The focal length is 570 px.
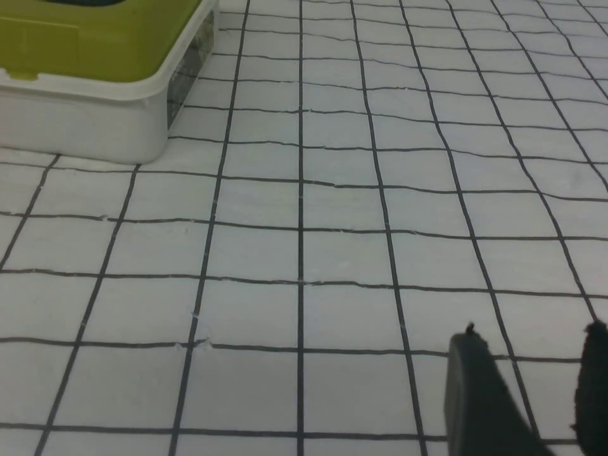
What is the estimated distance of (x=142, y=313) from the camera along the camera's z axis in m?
0.31

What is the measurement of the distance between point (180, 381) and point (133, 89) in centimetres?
18.3

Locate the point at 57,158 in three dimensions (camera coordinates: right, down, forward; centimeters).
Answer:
(-17.4, -4.9, 41.0)

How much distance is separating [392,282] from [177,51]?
0.698 ft

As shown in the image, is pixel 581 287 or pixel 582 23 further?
pixel 582 23

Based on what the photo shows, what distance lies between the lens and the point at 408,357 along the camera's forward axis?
29.3cm

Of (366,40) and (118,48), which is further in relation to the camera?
(366,40)

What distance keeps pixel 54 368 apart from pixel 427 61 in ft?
1.42

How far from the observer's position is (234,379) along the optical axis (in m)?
0.28

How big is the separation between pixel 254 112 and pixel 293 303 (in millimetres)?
208

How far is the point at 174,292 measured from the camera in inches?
12.59

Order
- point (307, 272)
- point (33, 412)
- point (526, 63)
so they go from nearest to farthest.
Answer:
point (33, 412) < point (307, 272) < point (526, 63)

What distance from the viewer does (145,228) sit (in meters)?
0.36

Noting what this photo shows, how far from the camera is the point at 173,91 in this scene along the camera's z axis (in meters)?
0.42

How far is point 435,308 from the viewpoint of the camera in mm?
319

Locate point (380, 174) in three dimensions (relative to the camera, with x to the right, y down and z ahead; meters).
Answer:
(0.055, -0.039, 0.414)

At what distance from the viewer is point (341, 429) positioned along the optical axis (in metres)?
0.26

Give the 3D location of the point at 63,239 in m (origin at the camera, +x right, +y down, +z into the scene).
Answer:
(-0.145, 0.007, 0.349)

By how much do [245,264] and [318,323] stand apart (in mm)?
60

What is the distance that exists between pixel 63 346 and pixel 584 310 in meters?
0.28

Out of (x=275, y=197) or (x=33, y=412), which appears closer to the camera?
(x=33, y=412)

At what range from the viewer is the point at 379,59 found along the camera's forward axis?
55.6cm

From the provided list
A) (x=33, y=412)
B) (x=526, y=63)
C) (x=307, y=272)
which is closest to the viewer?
(x=33, y=412)
